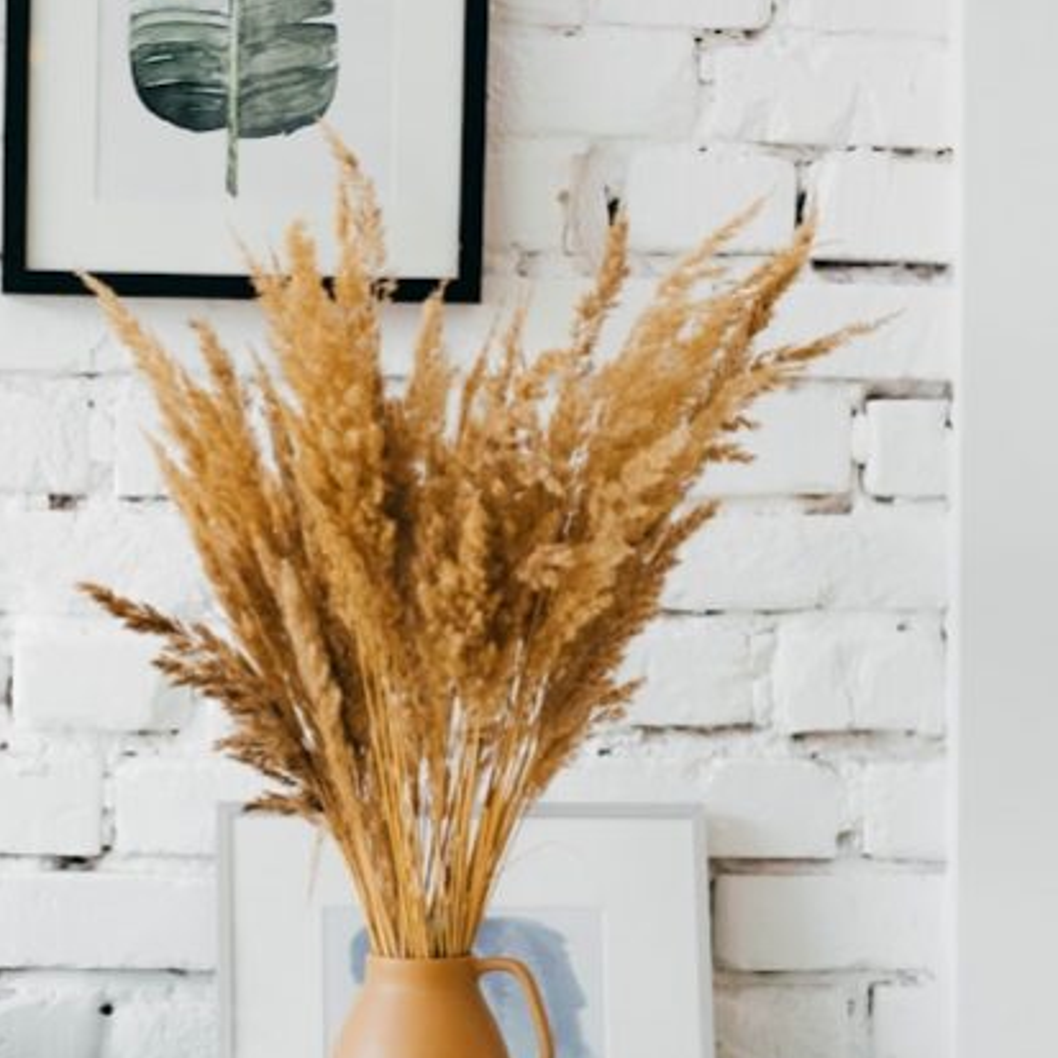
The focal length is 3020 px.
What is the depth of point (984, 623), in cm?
206.2
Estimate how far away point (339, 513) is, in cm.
170.5
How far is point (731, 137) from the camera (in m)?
2.09
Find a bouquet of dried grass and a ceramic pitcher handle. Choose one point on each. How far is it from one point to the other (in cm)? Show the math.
Bouquet of dried grass: at (441, 544), depth ≈ 171.8 cm
Ceramic pitcher handle: at (536, 1020), depth ≈ 182.4 cm
Offset in the image plane ≈ 29.4 cm
Depth offset = 182.4 - 171.8 = 10.6 cm
Total distance = √(offset in the image plane² + depth offset²) = √(29.4² + 10.6²) = 31.3 cm
